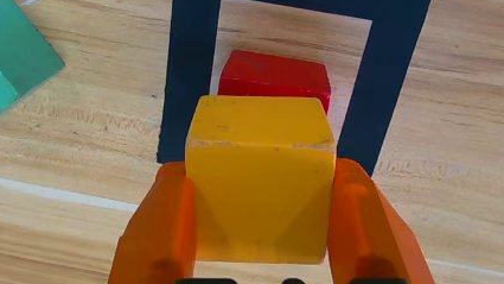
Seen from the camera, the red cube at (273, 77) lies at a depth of 17.2cm.
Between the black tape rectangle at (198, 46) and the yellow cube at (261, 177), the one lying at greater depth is the black tape rectangle.
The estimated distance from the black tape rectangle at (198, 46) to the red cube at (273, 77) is 4.4cm.
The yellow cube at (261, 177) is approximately 4.0cm in width.
